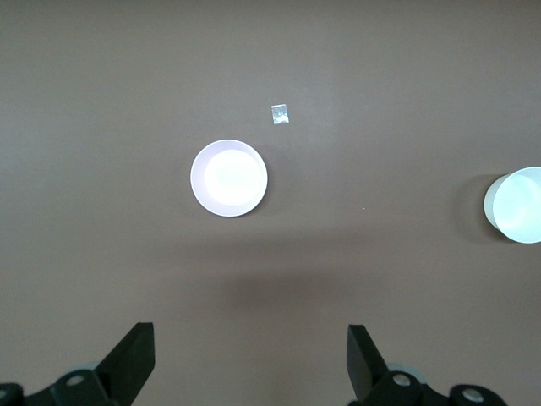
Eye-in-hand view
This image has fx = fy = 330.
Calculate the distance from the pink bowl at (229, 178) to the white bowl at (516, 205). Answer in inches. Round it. 19
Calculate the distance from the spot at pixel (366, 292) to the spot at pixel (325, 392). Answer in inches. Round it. 8
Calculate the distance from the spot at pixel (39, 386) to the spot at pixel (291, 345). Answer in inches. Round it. 19
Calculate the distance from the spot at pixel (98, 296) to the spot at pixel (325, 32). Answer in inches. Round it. 23
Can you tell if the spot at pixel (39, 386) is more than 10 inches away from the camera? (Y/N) Y
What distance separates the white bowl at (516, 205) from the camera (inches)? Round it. 21
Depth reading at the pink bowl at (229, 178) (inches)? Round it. 22
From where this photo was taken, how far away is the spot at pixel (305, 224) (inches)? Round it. 22
